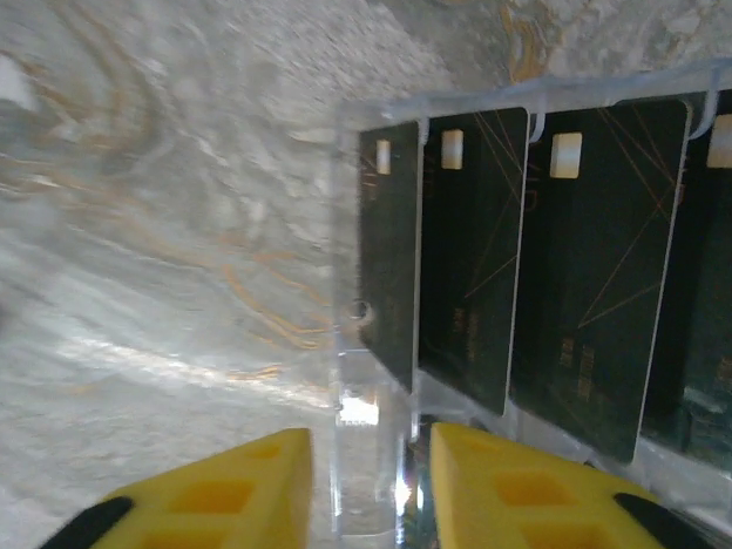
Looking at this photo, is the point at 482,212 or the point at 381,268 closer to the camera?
the point at 482,212

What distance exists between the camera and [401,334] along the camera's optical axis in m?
0.152

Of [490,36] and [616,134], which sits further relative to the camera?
[490,36]

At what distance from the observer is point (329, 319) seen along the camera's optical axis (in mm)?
197

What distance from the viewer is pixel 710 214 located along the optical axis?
0.099 meters

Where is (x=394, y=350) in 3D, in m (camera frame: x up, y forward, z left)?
(-0.026, 0.159, -0.010)

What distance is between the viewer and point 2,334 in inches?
7.68

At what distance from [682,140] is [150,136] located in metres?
0.173

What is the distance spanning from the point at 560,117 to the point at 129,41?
0.508 ft

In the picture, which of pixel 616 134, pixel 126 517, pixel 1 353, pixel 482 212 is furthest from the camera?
pixel 1 353

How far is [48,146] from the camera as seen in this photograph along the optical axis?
0.581 feet

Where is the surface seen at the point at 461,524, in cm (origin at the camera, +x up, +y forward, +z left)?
(-3.8, 6.8, -1.4)

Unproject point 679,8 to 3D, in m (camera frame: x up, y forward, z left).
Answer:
(0.101, 0.171, -0.119)

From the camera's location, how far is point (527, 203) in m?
0.127

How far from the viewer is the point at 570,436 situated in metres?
0.124

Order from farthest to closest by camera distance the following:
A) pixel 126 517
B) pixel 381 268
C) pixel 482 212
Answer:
pixel 381 268
pixel 482 212
pixel 126 517

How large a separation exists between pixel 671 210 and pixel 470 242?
0.166 ft

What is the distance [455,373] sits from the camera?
147mm

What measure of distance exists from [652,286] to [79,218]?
0.200 metres

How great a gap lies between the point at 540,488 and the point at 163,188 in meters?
0.169

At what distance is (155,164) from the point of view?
180 millimetres
